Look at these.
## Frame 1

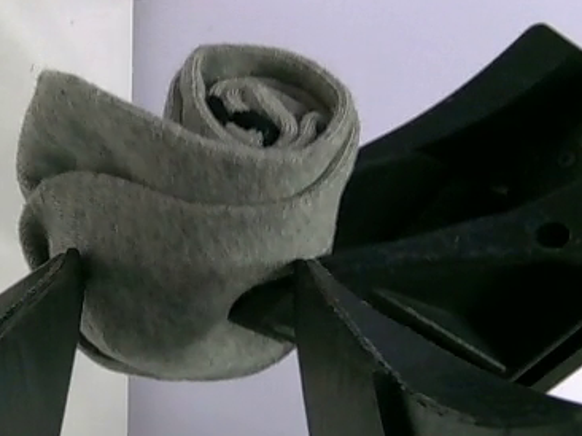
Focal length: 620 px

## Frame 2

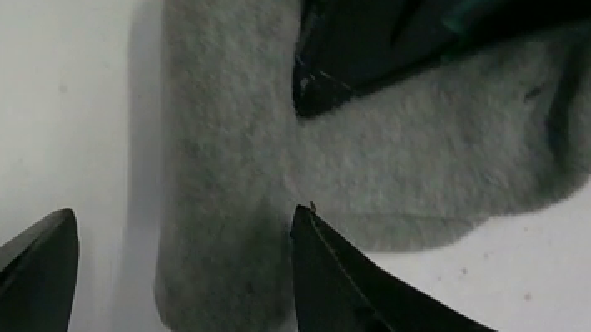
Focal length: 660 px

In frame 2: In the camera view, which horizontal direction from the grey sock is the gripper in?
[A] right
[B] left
[B]
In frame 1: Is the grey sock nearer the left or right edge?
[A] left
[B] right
[A]
